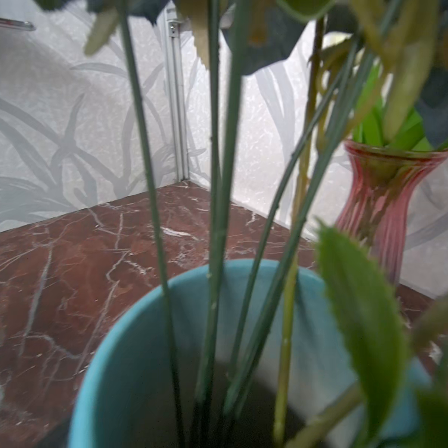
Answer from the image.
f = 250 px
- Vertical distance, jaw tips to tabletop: 18cm
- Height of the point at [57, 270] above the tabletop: 0cm
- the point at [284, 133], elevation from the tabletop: 17cm
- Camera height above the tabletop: 27cm
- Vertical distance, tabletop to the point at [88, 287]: 0cm
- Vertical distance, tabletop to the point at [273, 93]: 24cm
